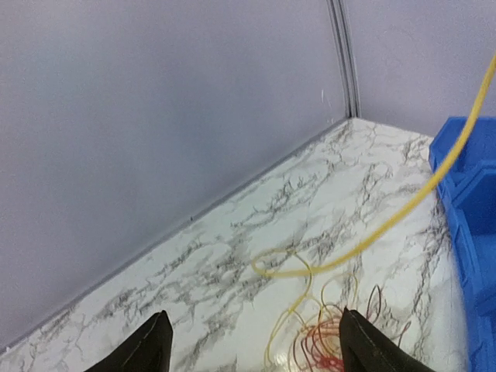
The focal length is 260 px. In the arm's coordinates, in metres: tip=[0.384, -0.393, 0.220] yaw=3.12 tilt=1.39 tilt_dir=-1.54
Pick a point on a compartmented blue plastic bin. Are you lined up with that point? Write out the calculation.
Compartmented blue plastic bin: pixel (467, 189)
Where the gripper would land if lowered straight down: below the picture
Offset right in the picture ≈ 0.250 m
Offset up in the picture ≈ 0.166 m
Picture right, in the arm's axes = (cos(yaw), sin(yaw)) = (cos(3.12), sin(3.12)) = (-1.000, 0.022)
Picture up, in the arm's axes = (-sin(yaw), cos(yaw)) = (-0.022, -1.000)
Move = offset right * picture right + offset up * picture up = 0.250 * (-1.000, 0.022) + 0.166 * (-0.022, -1.000) = (-0.254, -0.161) m
New position = tip + move = (0.384, -0.393) + (-0.254, -0.161) = (0.130, -0.554) m
Distance to move = sqrt((-0.254)^2 + (-0.161)^2) = 0.301 m
Lined up (within 0.02 m)? 0.301 >= 0.02, so no
